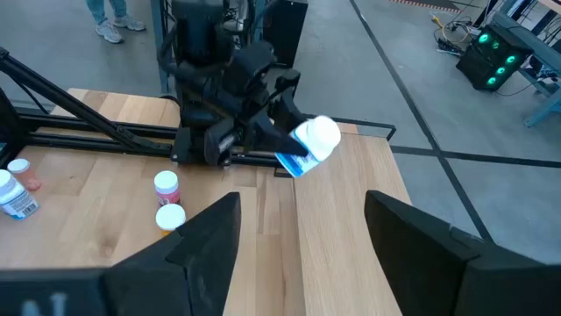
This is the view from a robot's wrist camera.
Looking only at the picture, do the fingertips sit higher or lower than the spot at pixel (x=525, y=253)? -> higher
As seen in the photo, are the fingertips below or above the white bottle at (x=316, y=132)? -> below
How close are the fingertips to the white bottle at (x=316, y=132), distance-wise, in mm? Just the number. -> 227
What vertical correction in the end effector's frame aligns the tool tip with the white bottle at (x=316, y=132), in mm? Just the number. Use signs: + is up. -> -36
